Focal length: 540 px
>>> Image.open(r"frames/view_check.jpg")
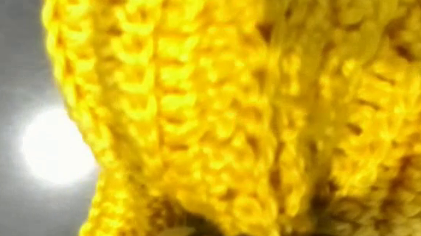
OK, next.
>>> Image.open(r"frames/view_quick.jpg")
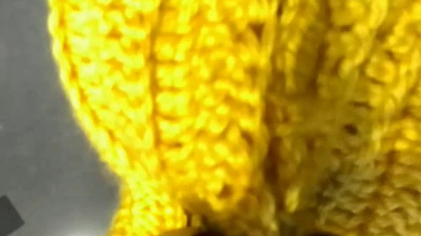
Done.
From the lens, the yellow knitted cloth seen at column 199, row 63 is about 0.13 m away.
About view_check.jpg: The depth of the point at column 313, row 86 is 0.14 m.
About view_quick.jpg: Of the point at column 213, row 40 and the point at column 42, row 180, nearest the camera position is the point at column 213, row 40.
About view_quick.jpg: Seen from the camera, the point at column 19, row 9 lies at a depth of 0.21 m.
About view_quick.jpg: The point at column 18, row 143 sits 0.23 m from the camera.
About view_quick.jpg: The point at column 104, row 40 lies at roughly 0.14 m from the camera.
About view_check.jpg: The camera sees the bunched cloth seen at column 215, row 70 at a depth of 0.13 m.
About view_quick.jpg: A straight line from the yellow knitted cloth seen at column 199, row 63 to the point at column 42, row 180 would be 0.13 m long.
